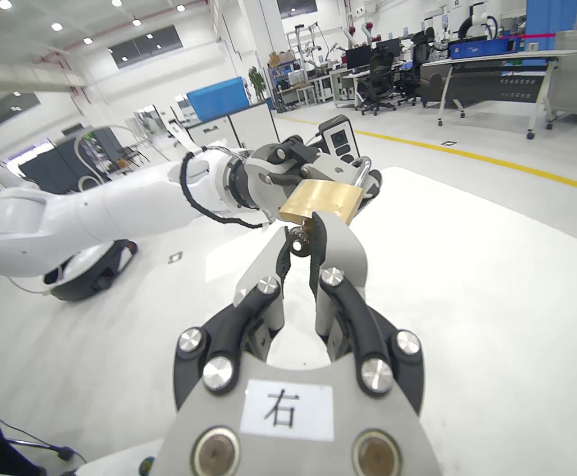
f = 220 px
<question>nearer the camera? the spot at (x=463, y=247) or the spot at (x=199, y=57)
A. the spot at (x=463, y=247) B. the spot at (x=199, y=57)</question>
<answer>A</answer>
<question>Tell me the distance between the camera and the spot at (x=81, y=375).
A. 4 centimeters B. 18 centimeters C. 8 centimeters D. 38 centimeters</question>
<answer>D</answer>
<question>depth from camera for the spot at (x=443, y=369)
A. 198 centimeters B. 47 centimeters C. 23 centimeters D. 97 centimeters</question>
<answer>C</answer>
